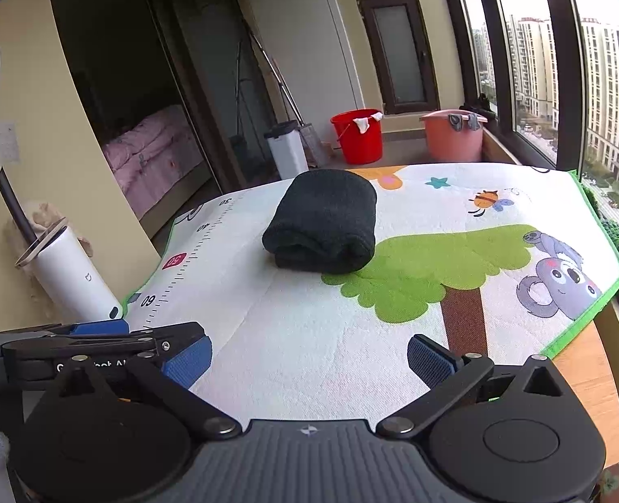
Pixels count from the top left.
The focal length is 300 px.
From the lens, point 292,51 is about 1.884 m away.
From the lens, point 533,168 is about 0.469 m away.
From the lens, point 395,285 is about 0.309 m away.
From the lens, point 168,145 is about 1.837 m away.
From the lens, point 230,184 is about 1.674 m away.
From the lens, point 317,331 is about 0.288 m away.
